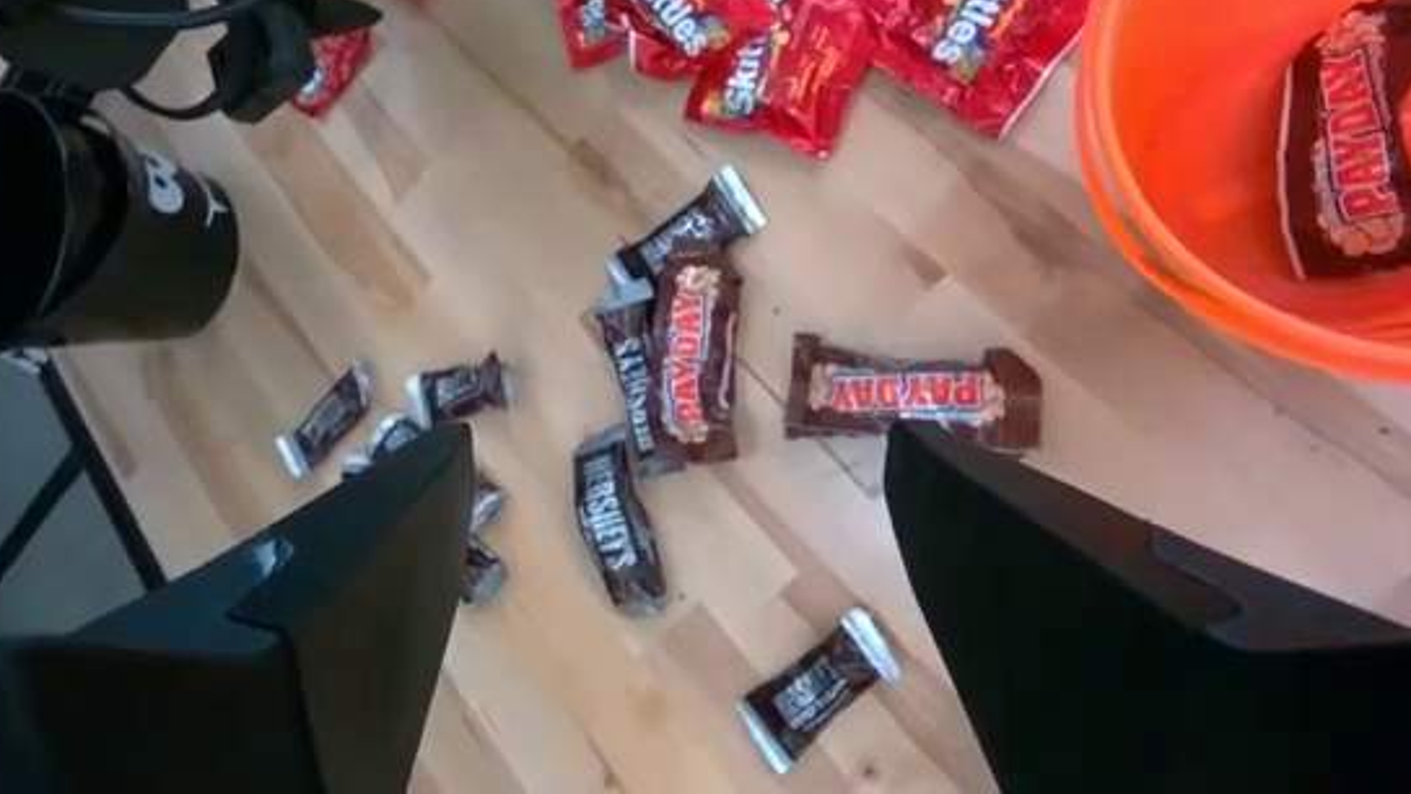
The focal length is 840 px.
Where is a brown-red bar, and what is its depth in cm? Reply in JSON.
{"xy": [1350, 131], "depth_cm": 25.8}
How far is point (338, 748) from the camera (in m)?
0.067
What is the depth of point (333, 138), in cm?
49.5
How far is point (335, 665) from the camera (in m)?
0.065
